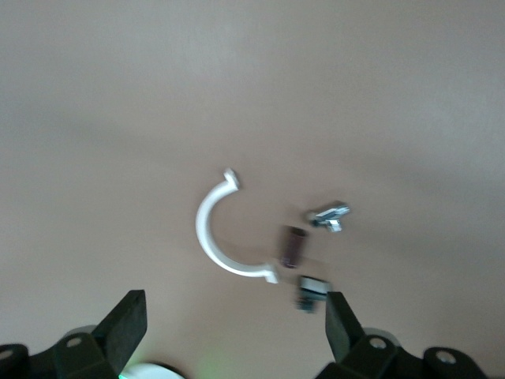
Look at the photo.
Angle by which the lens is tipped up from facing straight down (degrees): 18
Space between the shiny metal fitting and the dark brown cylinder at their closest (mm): 15
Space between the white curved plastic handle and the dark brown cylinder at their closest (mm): 17
